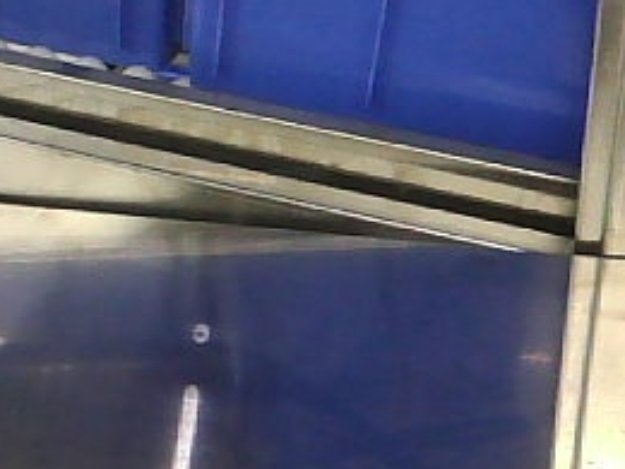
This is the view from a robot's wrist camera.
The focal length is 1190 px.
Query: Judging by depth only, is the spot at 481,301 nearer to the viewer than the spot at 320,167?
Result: yes
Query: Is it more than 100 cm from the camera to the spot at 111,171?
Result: no
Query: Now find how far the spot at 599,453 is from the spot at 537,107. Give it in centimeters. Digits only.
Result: 28.0
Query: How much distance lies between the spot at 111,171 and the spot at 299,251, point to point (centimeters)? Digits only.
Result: 13.0
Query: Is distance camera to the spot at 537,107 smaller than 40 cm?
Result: no
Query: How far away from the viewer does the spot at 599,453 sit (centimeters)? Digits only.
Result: 50.0
